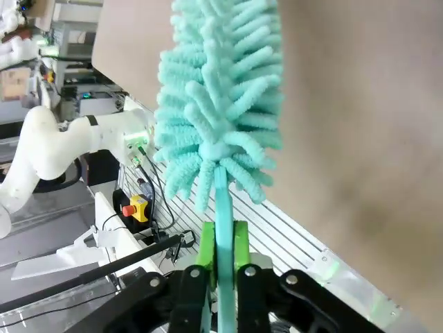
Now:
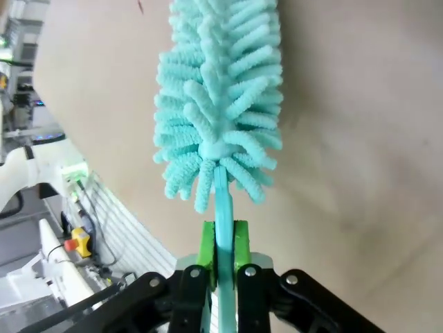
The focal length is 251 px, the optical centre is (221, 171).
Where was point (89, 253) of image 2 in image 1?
[146, 219]
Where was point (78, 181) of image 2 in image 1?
[140, 147]
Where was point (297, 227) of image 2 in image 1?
[349, 128]
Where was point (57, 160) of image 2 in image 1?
[119, 127]
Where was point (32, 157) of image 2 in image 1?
[96, 123]
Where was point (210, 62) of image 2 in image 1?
moved
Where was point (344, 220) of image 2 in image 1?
[385, 117]
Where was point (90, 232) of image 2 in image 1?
[148, 197]
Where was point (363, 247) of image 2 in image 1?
[404, 139]
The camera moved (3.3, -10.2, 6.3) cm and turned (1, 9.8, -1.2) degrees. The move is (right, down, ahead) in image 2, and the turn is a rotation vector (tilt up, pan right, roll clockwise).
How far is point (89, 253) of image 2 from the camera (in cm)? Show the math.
In image 1: (146, 219)
Lens distortion: too large to triangulate
Depth ≈ 76.3 cm
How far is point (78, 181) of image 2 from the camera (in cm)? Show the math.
In image 1: (140, 147)
Lens distortion: too large to triangulate
Depth ≈ 67.7 cm
